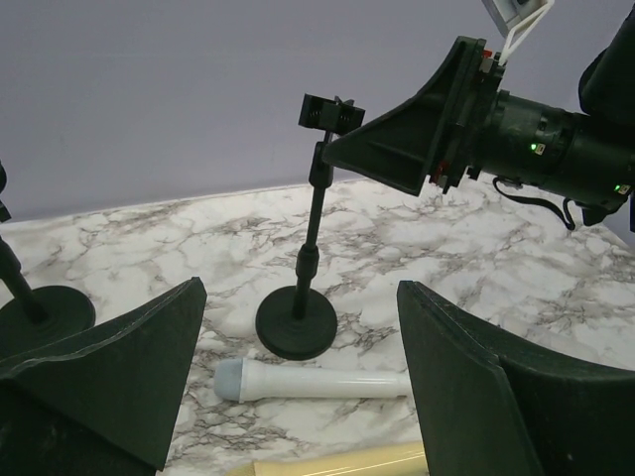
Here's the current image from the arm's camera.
The front-to-back separation from pixel x=495, y=103 back to pixel x=555, y=295 is 0.375 metres.
From the lens, pixel x=365, y=459 is about 0.395 metres away.
The camera sees pixel x=86, y=236 at a depth of 0.579 metres.
As the crow flies, pixel x=365, y=459 to pixel x=457, y=415 is 0.356 metres.
From the viewpoint of this photo, pixel x=457, y=415 is 0.089 metres away.
In this photo, of pixel x=591, y=31 and pixel x=586, y=101, the one closer to the camera is pixel x=586, y=101.
